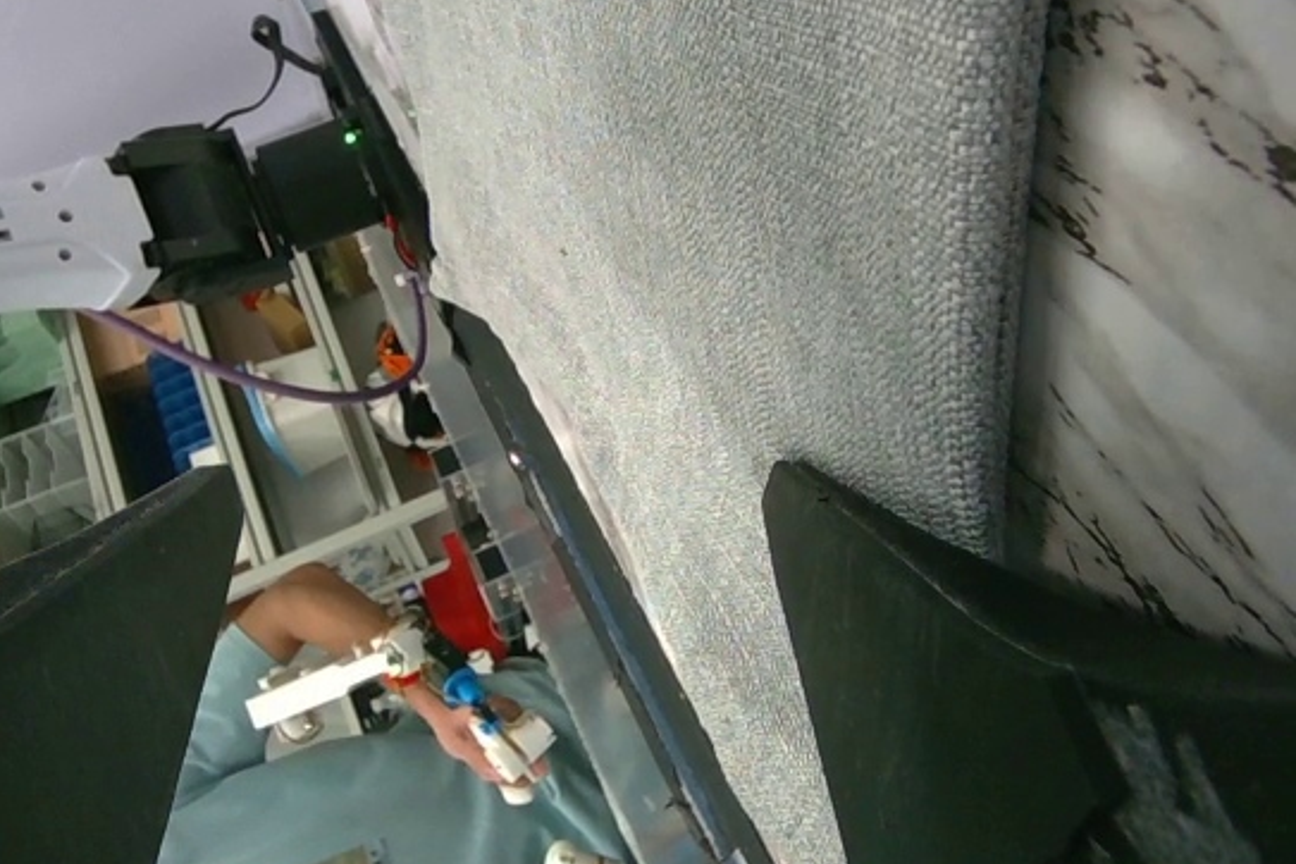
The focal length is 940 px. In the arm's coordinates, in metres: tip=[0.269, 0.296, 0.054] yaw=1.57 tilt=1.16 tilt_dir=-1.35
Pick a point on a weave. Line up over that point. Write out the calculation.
Weave: at (724, 94)
Going straight down, the gripper lands at: (727, 386)
Error right in the picture ≈ -0.017 m
Error up in the picture ≈ 0.052 m
Picture right, in the arm's axes = (cos(yaw), sin(yaw)) = (cos(1.57), sin(1.57)) = (0.001, 1.000)
Picture up, in the arm's axes = (-sin(yaw), cos(yaw)) = (-1.000, 0.001)
Move = error right · picture right + error up · picture up = -0.017 · (0.001, 1.000) + 0.052 · (-1.000, 0.001) = (-0.052, -0.017) m
Target = tip + move = (0.269, 0.296) + (-0.052, -0.017) = (0.217, 0.279) m
Length of the move = √((-0.052)² + (-0.017)²) = 0.055 m
Lined up to begin with (within 0.02 m)? 0.055 ≥ 0.02, so no
